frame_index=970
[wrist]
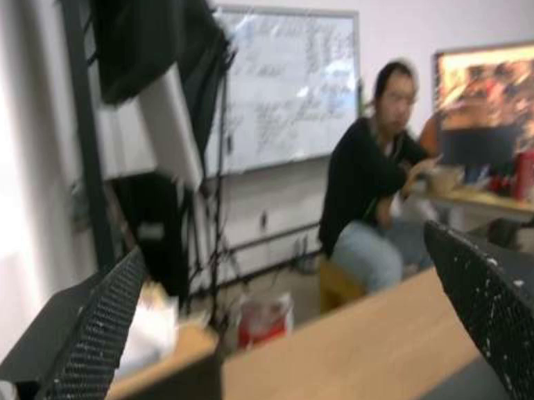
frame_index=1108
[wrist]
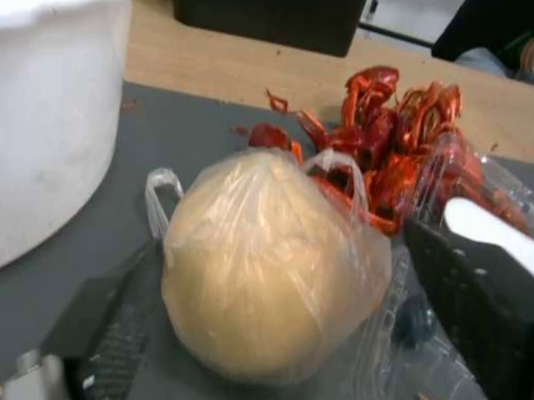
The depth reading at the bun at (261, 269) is 0.4 feet.
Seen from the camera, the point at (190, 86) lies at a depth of 0.9 feet.
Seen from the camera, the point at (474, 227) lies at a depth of 0.7 feet.
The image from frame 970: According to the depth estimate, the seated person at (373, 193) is 5.7 feet from the camera.
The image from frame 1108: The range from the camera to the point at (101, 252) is 0.5 feet.
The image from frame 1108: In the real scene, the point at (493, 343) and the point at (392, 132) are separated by 0.7 feet, point to point.
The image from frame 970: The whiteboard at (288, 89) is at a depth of 8.7 feet.
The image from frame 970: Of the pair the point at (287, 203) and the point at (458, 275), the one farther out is the point at (287, 203).
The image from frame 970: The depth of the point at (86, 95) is 1.9 feet.
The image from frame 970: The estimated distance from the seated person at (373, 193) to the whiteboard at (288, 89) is 3.8 feet.
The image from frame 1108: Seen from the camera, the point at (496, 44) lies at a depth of 5.0 feet.
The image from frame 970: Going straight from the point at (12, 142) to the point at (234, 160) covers 6.8 feet.
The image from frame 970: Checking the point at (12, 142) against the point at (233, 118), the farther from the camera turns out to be the point at (233, 118).
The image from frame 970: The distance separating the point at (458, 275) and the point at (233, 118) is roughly 8.0 feet.
